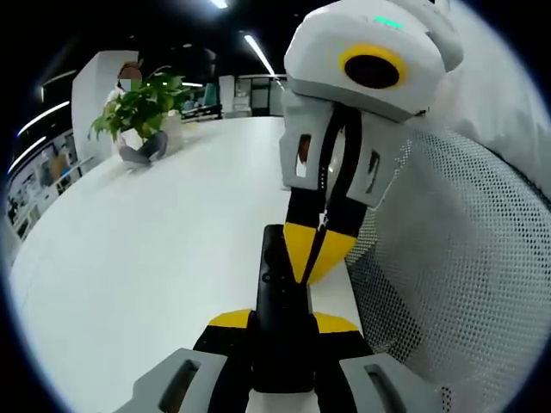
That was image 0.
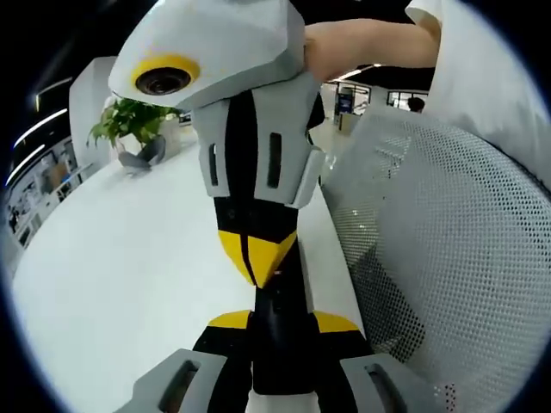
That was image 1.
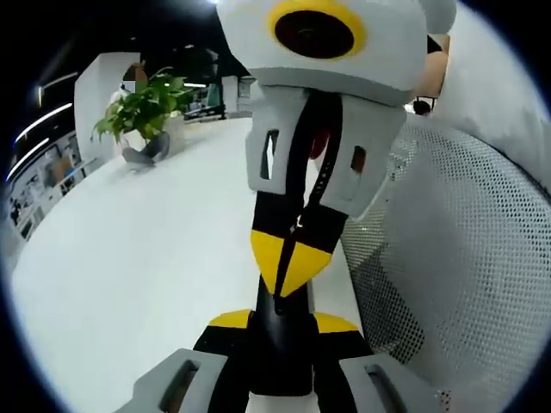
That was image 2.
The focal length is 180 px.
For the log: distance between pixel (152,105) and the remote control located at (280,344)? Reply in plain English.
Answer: It's about 0.639 m.
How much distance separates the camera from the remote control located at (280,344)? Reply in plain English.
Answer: About 0.093 m.
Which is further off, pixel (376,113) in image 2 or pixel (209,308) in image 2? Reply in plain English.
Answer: Pixel (209,308) in image 2 is further.
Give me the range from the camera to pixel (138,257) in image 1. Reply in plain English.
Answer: It's about 0.163 m away.
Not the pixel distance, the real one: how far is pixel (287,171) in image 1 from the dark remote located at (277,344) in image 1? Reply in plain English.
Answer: ~0.097 m
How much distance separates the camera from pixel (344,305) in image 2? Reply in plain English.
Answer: Close to 0.133 m.
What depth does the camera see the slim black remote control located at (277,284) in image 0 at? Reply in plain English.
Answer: The slim black remote control located at (277,284) in image 0 sits about 0.130 m away.
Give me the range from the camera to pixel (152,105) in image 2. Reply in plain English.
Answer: Around 0.356 m.
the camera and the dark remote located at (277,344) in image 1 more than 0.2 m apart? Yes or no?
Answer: No.
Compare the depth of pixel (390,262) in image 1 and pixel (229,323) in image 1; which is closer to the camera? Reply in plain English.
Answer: The closer one is pixel (229,323) in image 1.
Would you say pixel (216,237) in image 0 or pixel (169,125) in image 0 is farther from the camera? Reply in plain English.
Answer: Pixel (169,125) in image 0 is further away.
